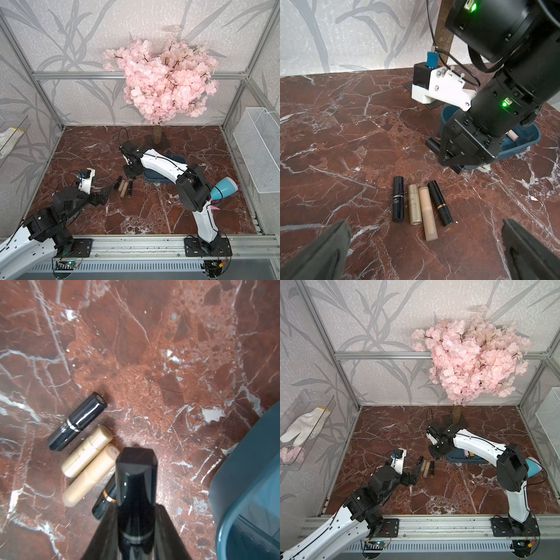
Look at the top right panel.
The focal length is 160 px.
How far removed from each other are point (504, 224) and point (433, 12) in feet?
2.18

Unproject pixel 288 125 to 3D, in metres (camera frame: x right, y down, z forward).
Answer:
(-0.302, -0.031, 0.369)

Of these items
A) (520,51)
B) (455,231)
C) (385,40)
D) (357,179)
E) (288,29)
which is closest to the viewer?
(520,51)

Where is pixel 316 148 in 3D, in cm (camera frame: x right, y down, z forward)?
(-22.1, 1.8, 34.4)

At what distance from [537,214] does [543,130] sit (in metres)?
0.30

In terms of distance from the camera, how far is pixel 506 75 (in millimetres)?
152

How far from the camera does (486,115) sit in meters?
0.17

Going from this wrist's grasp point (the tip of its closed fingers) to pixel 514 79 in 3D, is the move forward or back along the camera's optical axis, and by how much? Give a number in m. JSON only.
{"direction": "forward", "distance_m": 0.048}

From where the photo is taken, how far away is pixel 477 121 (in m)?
0.18

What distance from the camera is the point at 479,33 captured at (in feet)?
0.41

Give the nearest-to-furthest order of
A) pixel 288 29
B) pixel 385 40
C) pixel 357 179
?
1. pixel 357 179
2. pixel 288 29
3. pixel 385 40

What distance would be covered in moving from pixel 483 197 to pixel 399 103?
1.073ft

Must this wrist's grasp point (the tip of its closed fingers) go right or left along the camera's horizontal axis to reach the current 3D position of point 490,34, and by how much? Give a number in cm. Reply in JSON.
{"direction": "right", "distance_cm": 5.3}

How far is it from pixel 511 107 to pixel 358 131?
33.7 centimetres

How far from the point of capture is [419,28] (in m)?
0.57

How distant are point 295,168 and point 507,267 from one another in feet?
1.37

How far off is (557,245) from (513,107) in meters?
0.31

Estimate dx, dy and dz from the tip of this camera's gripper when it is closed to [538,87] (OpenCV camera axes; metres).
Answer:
(0.103, -0.094, 0.041)

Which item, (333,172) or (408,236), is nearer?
(408,236)

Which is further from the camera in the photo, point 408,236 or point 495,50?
point 408,236

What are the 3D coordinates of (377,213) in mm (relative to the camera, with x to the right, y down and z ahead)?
(-75, 123, 283)

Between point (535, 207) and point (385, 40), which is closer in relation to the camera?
point (535, 207)

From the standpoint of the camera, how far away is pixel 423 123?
0.44 meters

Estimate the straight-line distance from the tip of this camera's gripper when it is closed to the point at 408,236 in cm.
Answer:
20.1

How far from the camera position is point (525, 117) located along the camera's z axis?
0.17 metres

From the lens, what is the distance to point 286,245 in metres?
0.24

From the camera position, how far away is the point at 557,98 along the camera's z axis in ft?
2.13
